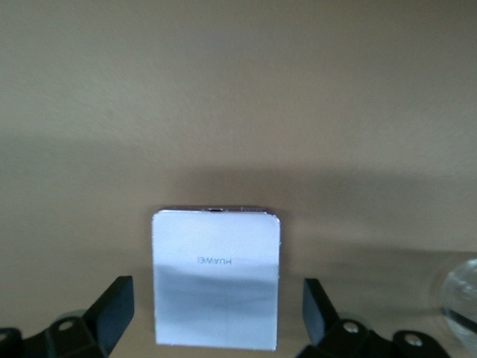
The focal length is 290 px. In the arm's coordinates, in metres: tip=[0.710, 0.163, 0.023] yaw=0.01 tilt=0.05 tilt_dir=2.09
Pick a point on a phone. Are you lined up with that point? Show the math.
Phone: at (216, 253)
Going straight down, the gripper lands at: (222, 280)
Offset right in the picture ≈ -0.003 m
Offset up in the picture ≈ 0.016 m
Picture right, in the arm's axes = (cos(yaw), sin(yaw)) = (cos(0.01), sin(0.01)) = (1.000, 0.010)
Picture up, in the arm's axes = (-sin(yaw), cos(yaw)) = (-0.010, 1.000)
Move = offset right × picture right + offset up × picture up = -0.003 × (1.000, 0.010) + 0.016 × (-0.010, 1.000) = (-0.003, 0.016) m
Goal = tip + move = (0.710, 0.163) + (-0.003, 0.016) = (0.707, 0.179) m
Length of the move = √((-0.003)² + 0.016²) = 0.016 m
Lined up (within 0.02 m)? 0.016 < 0.02, so yes
